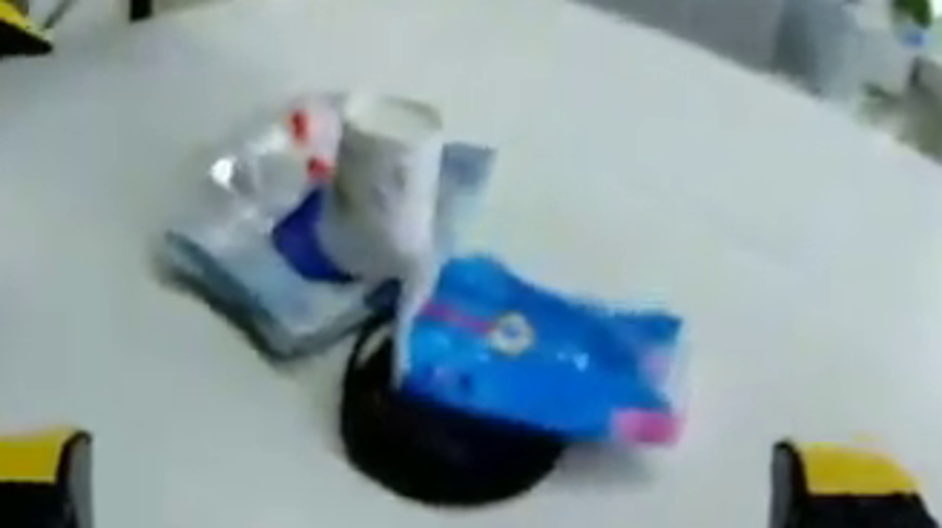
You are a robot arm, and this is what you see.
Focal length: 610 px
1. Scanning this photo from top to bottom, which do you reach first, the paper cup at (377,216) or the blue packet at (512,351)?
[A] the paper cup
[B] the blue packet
A
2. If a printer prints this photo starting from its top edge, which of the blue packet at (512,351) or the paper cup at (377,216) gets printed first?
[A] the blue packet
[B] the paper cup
B
